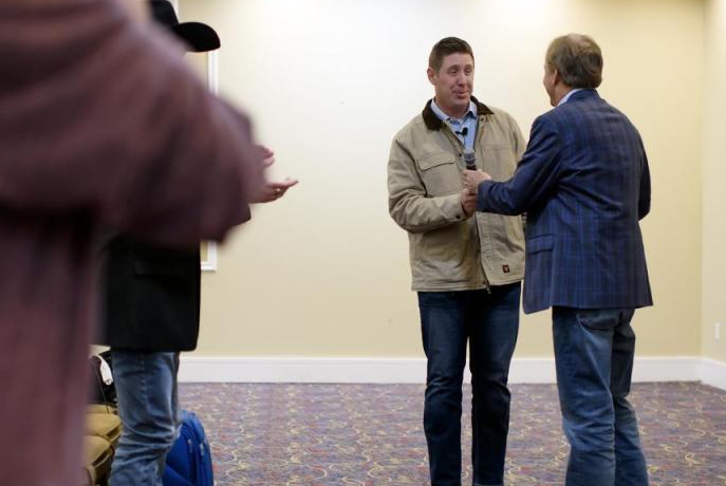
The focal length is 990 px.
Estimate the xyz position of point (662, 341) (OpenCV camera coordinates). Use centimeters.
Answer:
(235, 78, 785)

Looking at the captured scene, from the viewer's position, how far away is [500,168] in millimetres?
3907

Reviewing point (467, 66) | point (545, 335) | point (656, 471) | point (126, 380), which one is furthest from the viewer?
point (545, 335)

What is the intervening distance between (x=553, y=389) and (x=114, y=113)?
22.9ft

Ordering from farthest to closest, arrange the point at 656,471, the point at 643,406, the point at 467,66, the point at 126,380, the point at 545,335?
the point at 545,335
the point at 643,406
the point at 656,471
the point at 467,66
the point at 126,380

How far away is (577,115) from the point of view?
3.24 meters

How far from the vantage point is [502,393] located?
3.73 meters

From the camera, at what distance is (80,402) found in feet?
2.47

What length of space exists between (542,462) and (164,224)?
14.2ft

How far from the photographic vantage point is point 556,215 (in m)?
3.29

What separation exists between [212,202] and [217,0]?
7.28m

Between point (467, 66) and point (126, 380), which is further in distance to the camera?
point (467, 66)

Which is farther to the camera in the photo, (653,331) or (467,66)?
(653,331)

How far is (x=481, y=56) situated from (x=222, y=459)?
4.16m

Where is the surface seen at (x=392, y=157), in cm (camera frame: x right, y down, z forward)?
(12, -34, 400)

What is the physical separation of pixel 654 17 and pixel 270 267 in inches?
142

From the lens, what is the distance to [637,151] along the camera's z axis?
10.9 feet

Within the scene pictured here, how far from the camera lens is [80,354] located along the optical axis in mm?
742

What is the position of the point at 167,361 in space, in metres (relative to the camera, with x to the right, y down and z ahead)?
(-0.51, 0.31, 2.58)

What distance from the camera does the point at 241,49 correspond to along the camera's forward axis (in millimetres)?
7706

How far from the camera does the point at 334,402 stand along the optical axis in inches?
266

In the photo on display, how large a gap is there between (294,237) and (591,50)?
4.63 metres

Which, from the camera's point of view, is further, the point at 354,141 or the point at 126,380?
the point at 354,141
